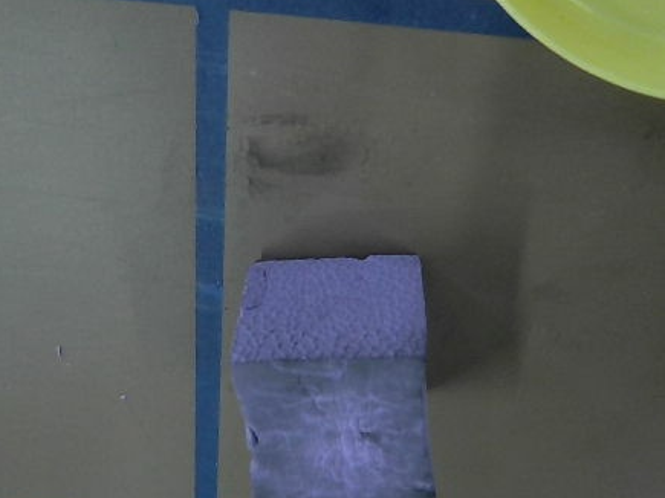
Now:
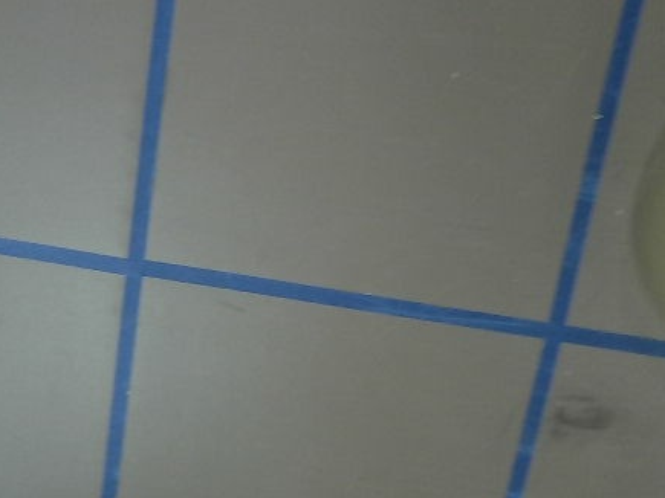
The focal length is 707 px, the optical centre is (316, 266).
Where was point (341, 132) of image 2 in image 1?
out of view
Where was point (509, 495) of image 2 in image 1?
[200, 289]
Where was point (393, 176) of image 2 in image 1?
out of view
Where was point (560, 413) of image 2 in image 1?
[255, 148]
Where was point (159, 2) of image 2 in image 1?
out of view
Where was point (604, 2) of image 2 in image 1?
out of view
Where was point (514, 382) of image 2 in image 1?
[162, 97]
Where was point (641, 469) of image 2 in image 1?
[408, 240]
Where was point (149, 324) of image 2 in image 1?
out of view
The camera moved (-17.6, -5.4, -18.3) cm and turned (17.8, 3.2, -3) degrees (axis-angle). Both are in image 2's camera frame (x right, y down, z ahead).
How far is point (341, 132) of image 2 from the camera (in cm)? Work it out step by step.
Match in image 1: out of view, so can't triangulate
Estimated depth ~ 38.7 cm
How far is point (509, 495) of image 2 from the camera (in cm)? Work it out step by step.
Match in image 1: (200, 289)
Lens distortion: small
With the camera's turn undone = (200, 289) rotated by (-17.8, -3.2, 3) degrees = (143, 512)
Parallax in x = 143 - 509 = -366 px
Pixels from centre = 143 - 316 = -173 px
Depth = (focal length * move right - pixels from centre * move ahead) / parallax = (707 * (-17.6) - (-173) * (-18.3)) / (-366) = (-12443.2 - 3165.9) / (-366) = -15609.1 / (-366) = 42.6 cm
